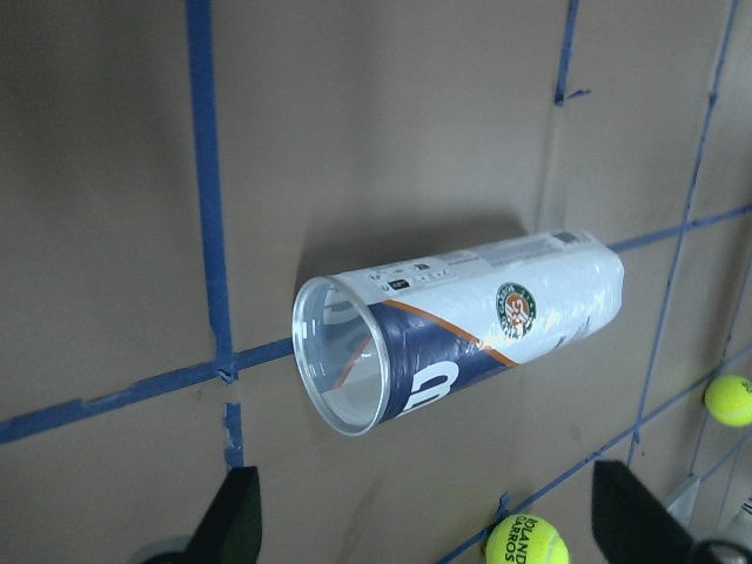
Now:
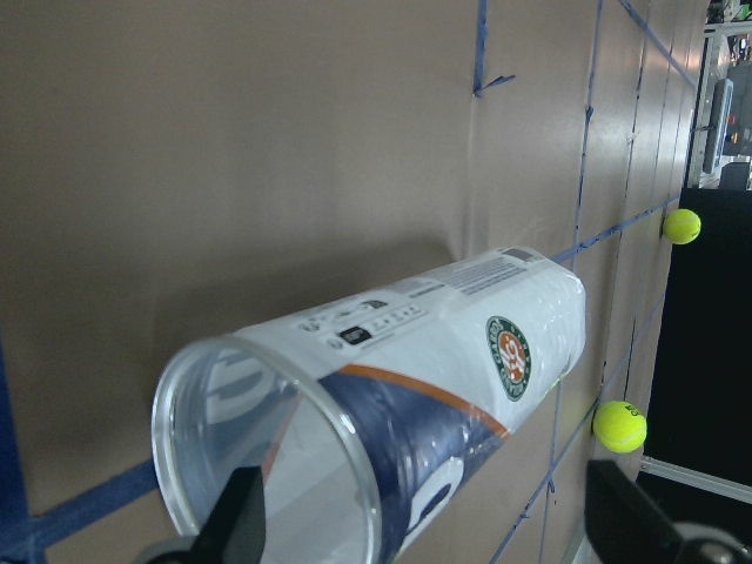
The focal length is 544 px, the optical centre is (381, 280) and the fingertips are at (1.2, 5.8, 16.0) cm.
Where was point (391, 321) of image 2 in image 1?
[426, 278]
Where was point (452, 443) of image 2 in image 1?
[449, 353]
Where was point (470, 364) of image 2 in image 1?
[476, 310]
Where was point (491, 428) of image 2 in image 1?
[485, 351]
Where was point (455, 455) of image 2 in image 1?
[451, 360]
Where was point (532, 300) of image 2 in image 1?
[553, 274]
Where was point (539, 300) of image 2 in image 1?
[561, 274]
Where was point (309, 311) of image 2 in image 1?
[380, 267]
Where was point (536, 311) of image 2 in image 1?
[553, 282]
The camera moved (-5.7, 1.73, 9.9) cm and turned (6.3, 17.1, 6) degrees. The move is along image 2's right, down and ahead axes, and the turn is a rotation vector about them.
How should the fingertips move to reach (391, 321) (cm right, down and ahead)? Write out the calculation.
In image 1: (426, 278)
Lens distortion: small
With the camera's turn undone = (426, 278) rotated by (-6.3, -17.1, -6) degrees = (264, 343)
Shift in x = 264 − 391 = -127 px
Pixels from centre = 264 − 381 = -117 px
Depth = (focal length × move right − pixels from centre × move ahead) / shift = (544 × (-5.7) − (-117) × 9.9) / (-127) = (-3100.8 − (-1158.3)) / (-127) = -1942.5 / (-127) = 15.3 cm
Right of the camera = (x − centre x) × depth / focal length = (391 − 381) × 15.3 / 544 = 0.3 cm
Down from the camera = (y − centre y) × depth / focal length = (321 − 280) × 15.3 / 544 = 1.2 cm
From the fingertips = (right, down, depth) − fingertips = (0.3, 1.2, 15.3) − (1.2, 5.8, 16.0) = (-0.9, -4.6, -0.7) cm
Between the fingers? no
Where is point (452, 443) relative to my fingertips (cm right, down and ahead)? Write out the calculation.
In image 1: (449, 353)
Lens distortion: small
With the camera's turn undone = (449, 353) rotated by (-6.3, -17.1, -6) degrees = (296, 417)
Shift in x = 296 − 452 = -156 px
Pixels from centre = 296 − 381 = -85 px
Depth = (focal length × move right − pixels from centre × move ahead) / shift = (544 × (-5.7) − (-85) × 9.9) / (-156) = (-3100.8 − (-841.5)) / (-156) = -2259.3 / (-156) = 14.5 cm
Right of the camera = (x − centre x) × depth / focal length = (452 − 381) × 14.5 / 544 = 1.9 cm
Down from the camera = (y − centre y) × depth / focal length = (443 − 280) × 14.5 / 544 = 4.3 cm
From the fingertips = (right, down, depth) − fingertips = (1.9, 4.3, 14.5) − (1.2, 5.8, 16.0) = (0.7, -1.5, -1.5) cm
Between the fingers? maybe
